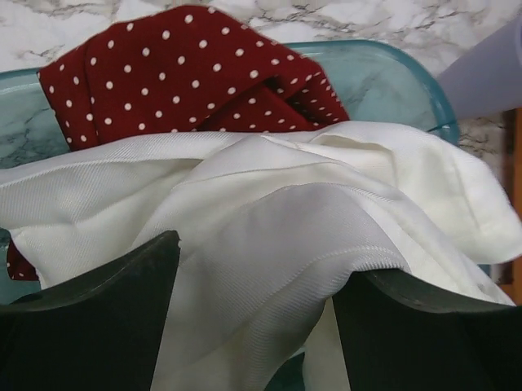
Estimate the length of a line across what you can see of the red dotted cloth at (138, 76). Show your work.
Real span ≈ 14.2 cm
Opposite edges: (41, 85), (315, 62)
Span in pixels = √((315 − 41)² + (85 − 62)²) = 275 px
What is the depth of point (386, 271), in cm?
9.4
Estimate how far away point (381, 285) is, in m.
0.083
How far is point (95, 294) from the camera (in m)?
0.079
